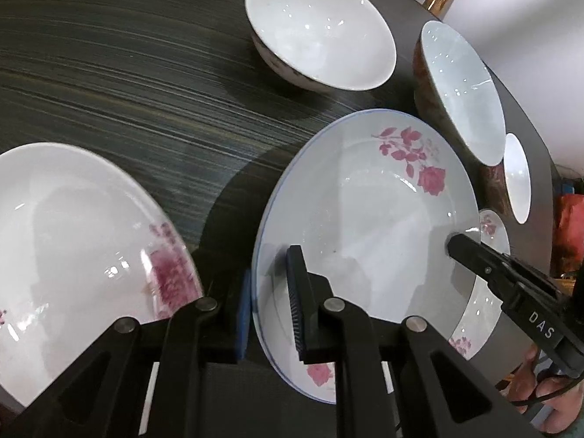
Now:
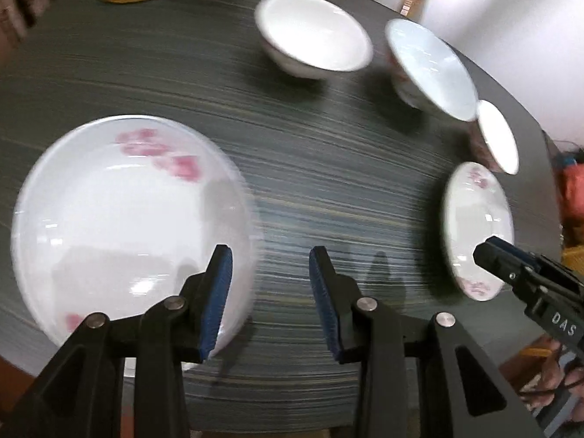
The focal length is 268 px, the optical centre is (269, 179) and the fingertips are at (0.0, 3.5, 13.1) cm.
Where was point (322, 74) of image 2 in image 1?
[322, 88]
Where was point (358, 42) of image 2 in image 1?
[379, 47]
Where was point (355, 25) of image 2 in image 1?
[379, 21]
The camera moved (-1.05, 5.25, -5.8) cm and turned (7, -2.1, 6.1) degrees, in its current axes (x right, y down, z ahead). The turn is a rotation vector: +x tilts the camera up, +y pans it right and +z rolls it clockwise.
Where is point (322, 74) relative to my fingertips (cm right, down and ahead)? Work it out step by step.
In image 1: (322, 88)
Lens distortion: too large to triangulate
Estimated depth: about 21.8 cm
Right of the camera: about 4.6 cm
Down from the camera: about -9.2 cm
From the fingertips = (right, down, depth) - fingertips = (4.6, -9.2, 21.8) - (0.0, 3.5, 13.1) = (4.6, -12.7, 8.7) cm
Between the fingers? no
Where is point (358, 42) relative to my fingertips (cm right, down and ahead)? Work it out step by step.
In image 1: (379, 47)
Lens distortion: too large to triangulate
Estimated depth: about 23.5 cm
Right of the camera: about 9.0 cm
Down from the camera: about -13.8 cm
From the fingertips = (right, down, depth) - fingertips = (9.0, -13.8, 23.5) - (0.0, 3.5, 13.1) = (9.0, -17.3, 10.4) cm
Between the fingers? no
